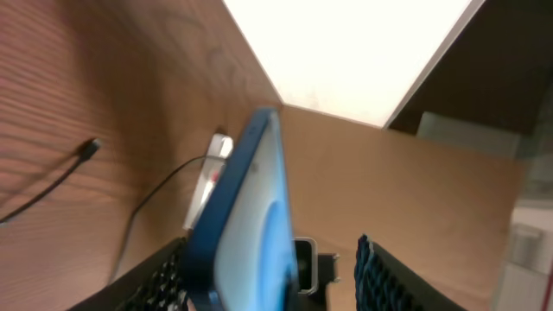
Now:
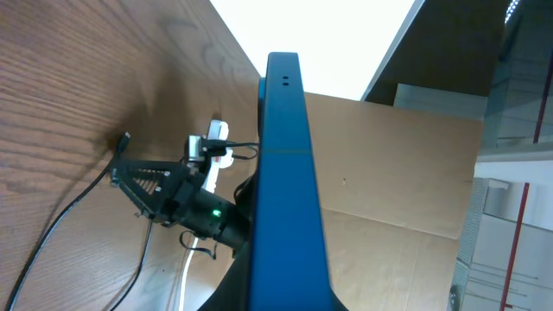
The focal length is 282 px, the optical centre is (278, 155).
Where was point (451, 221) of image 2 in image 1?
[480, 275]
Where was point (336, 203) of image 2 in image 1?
[347, 239]
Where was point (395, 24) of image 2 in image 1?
[433, 41]
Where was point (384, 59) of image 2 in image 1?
[415, 82]
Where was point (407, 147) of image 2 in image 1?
[432, 184]
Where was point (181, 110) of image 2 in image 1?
[176, 119]
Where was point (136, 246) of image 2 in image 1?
[100, 275]
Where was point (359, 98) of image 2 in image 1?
[381, 125]
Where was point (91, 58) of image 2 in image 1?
[49, 41]
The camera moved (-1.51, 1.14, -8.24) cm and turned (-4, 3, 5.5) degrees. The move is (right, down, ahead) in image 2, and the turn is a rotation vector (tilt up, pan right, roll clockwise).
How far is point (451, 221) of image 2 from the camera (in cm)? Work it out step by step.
In image 1: (480, 275)
Lens distortion: small
Corrected for the turn = (480, 275) rotated by (4, -3, -5.5) degrees = (463, 231)
Parallax in x = 463 - 451 = 12 px
Pixels from centre = 463 - 278 = 185 px
Depth = (focal length · move right - pixels from centre · move ahead) / parallax = (282 · (-1.51) - 185 · (-8.24)) / 12 = (-425.82 - (-1524.4)) / 12 = 1098.58 / 12 = 91.5 cm
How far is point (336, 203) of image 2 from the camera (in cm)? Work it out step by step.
In image 1: (347, 239)
Lens distortion: small
Corrected for the turn = (347, 239) rotated by (4, -3, -5.5) degrees = (337, 211)
Parallax in y = 211 - 203 = 8 px, too small to triangulate
Depth by eye ≈ 98.6 cm
